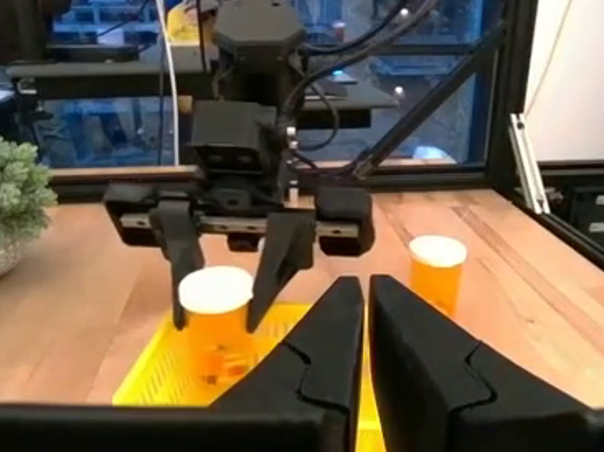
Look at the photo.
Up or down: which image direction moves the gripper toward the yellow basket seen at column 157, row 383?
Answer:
down
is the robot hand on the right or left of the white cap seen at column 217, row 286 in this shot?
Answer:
right
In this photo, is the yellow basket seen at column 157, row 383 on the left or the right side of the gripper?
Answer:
left
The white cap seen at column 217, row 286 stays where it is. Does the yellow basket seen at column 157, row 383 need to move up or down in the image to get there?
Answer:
up
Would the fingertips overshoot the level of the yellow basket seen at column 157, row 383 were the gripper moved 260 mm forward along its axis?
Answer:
yes
